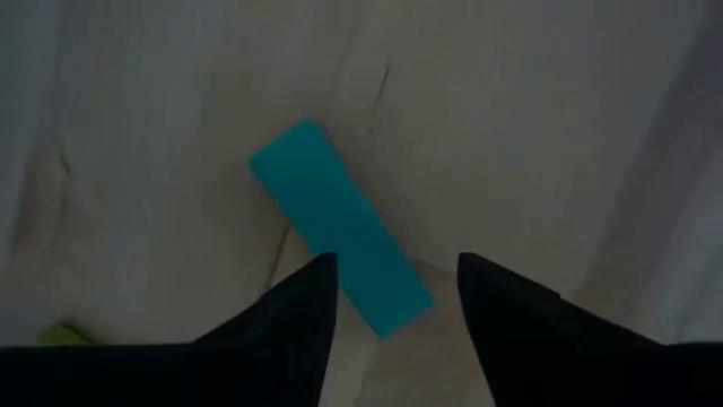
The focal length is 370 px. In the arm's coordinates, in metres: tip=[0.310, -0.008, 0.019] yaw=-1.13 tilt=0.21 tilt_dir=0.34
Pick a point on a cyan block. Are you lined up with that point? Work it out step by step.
Cyan block: pixel (339, 226)
Spot straight below the gripper: (395, 255)
Gap right in the picture ≈ -0.019 m
Gap up in the picture ≈ 0.010 m
Picture right, in the arm's axes = (cos(yaw), sin(yaw)) = (cos(-1.13), sin(-1.13)) = (0.427, -0.904)
Picture up, in the arm's axes = (-sin(yaw), cos(yaw)) = (0.904, 0.427)
Move = gap right × picture right + gap up × picture up = -0.019 × (0.427, -0.904) + 0.010 × (0.904, 0.427) = (0.001, 0.021) m
Target = tip + move = (0.310, -0.008) + (0.001, 0.021) = (0.311, 0.013) m
Distance to move = √(0.001² + 0.021²) = 0.021 m
Lined up (within 0.02 m)? 0.021 ≥ 0.02, so no
